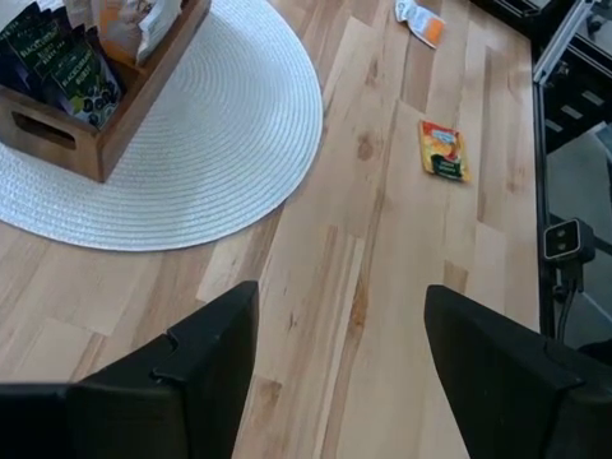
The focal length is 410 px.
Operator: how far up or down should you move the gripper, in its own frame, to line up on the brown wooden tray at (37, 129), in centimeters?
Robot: 2.6 cm up
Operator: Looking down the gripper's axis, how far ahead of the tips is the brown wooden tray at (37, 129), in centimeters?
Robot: 19.6 cm
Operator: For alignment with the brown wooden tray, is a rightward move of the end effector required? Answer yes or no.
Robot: no
